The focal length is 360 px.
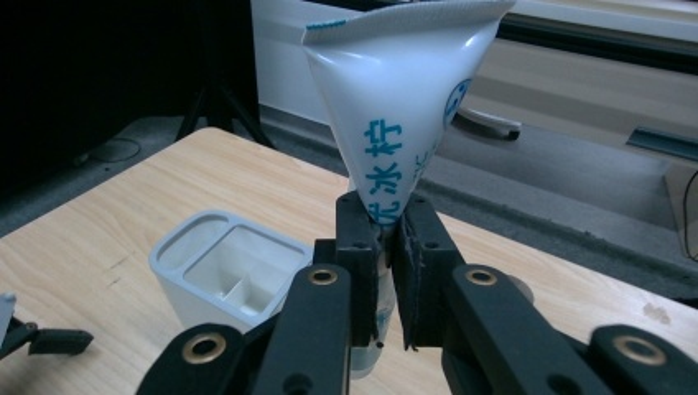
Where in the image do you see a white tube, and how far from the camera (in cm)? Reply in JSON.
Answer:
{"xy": [404, 106], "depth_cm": 7.4}

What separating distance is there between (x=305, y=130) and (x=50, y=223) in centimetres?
140.1

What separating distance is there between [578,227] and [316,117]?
3.910 ft

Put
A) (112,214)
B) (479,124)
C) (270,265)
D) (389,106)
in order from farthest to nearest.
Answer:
(479,124) > (112,214) > (270,265) > (389,106)

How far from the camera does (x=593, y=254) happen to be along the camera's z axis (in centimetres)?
126.4

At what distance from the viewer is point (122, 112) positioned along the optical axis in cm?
150.7

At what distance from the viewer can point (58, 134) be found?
1.336 metres

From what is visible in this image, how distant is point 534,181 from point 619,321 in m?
1.320

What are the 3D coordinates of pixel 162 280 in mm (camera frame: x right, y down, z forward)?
(-141, 63, 269)

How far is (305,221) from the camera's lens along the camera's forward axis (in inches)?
18.54

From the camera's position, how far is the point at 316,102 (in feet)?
5.403

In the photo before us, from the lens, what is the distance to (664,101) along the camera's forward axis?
106.4cm

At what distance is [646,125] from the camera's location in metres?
1.123

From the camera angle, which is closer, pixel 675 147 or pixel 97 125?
pixel 675 147

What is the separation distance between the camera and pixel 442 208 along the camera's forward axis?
141.2cm

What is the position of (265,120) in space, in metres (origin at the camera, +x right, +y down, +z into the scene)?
(-0.424, -0.391, 1.838)

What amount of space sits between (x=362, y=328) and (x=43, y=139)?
1.676 m
